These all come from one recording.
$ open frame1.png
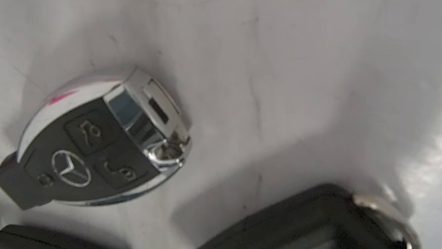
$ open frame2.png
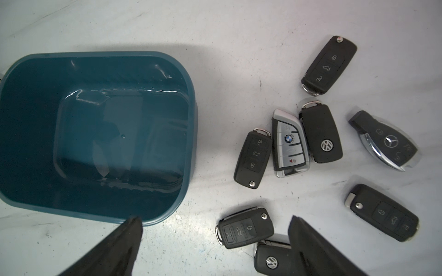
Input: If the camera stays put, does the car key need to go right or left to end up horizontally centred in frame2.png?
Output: left
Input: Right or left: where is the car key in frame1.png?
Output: left
